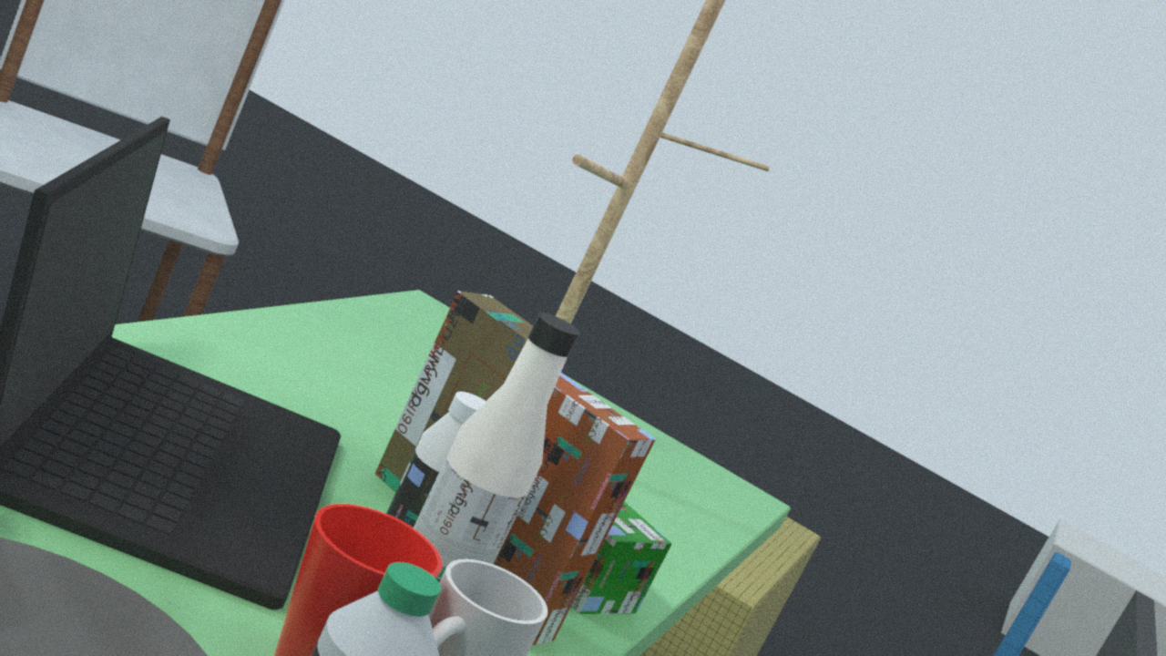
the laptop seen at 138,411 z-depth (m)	1.069
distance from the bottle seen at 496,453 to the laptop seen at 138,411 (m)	0.303
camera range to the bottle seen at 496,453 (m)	0.941
